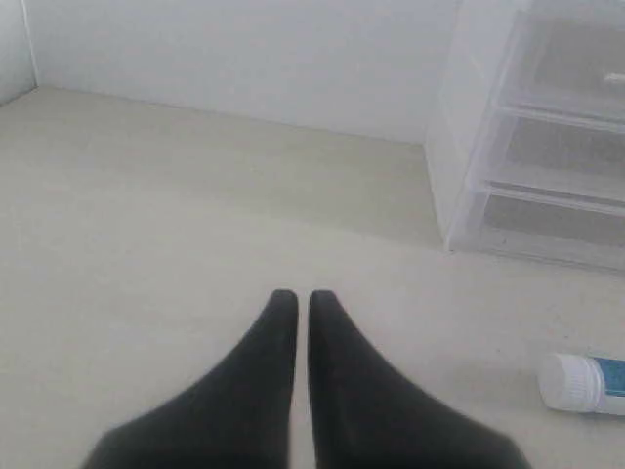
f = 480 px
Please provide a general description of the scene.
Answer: Two dark gripper fingers extend over a mostly empty, flat surface with plain walls behind it. A translucent unit with several tiers stands at the upper right, and a cylindrical container lies partly in view at the lower right.
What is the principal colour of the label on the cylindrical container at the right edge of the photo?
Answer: The label is principally blue.
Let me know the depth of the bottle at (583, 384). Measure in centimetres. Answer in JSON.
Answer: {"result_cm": 31.6}
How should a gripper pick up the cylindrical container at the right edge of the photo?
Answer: The gripper should close gently across the container's curved sides, as it is lying down and may roll if pushed.
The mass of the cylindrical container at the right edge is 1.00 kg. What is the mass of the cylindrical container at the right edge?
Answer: The mass of the container is 1.00 kg.
